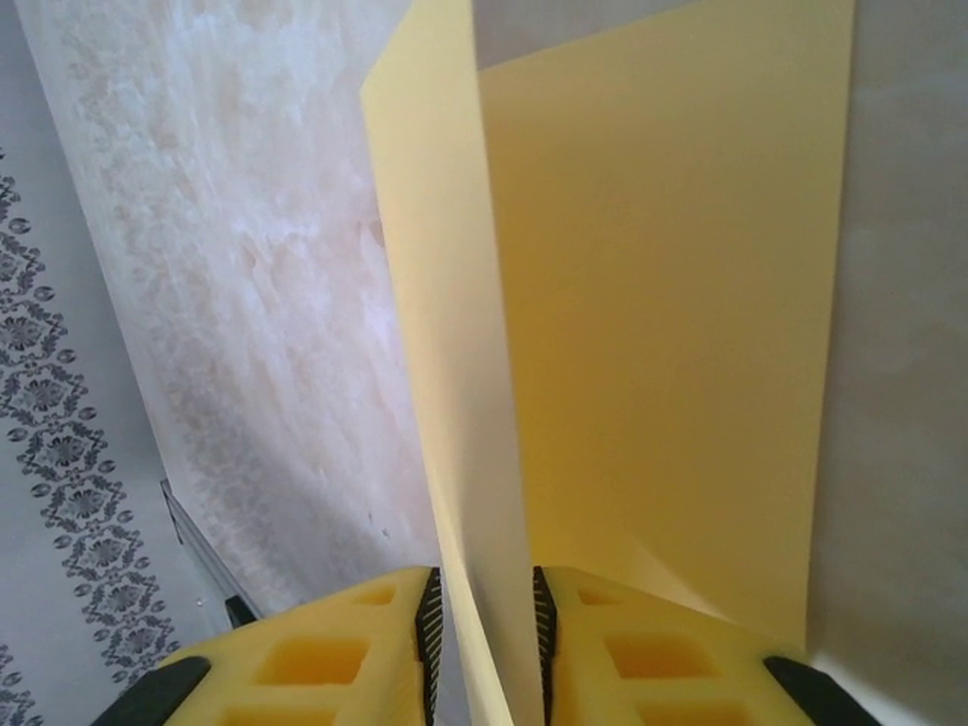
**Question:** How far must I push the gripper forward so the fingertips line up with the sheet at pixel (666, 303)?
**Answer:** 1.4 cm

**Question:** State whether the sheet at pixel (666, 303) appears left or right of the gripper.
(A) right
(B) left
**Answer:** A

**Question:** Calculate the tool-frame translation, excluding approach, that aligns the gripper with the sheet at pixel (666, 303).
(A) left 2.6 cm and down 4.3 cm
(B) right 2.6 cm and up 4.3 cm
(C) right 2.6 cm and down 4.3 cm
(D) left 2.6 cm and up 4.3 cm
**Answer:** B

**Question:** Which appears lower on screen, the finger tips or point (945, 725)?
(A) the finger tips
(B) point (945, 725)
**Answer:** B

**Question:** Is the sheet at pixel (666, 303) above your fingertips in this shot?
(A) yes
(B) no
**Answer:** A

